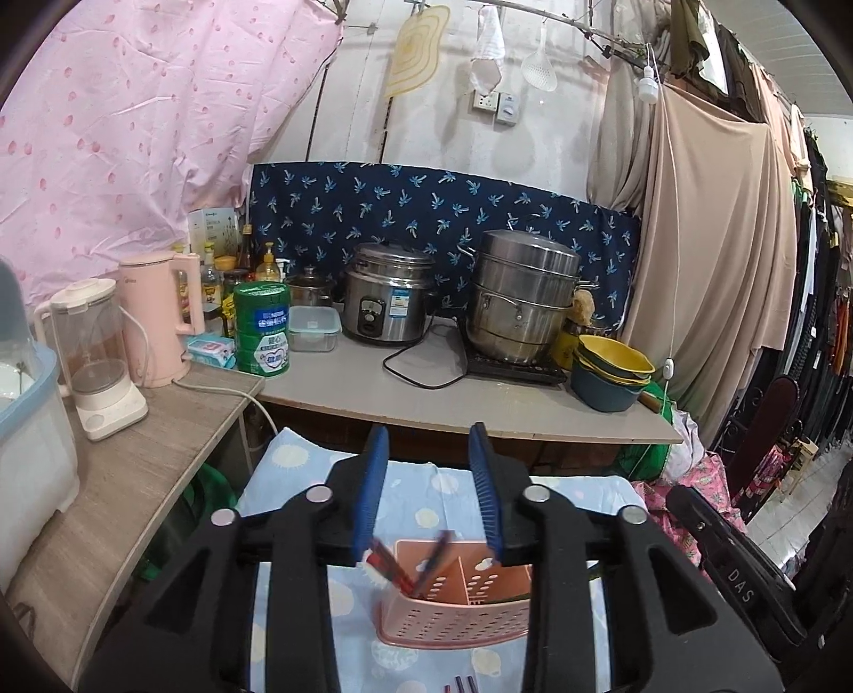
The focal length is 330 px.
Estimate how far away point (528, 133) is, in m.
1.012
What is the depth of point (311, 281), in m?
0.997
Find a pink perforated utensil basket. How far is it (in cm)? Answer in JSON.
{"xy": [469, 607], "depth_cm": 18.9}
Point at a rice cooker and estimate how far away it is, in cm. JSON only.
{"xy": [389, 297], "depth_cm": 83.7}
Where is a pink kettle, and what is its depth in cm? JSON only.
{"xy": [149, 289], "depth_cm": 41.3}
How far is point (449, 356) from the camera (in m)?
0.923
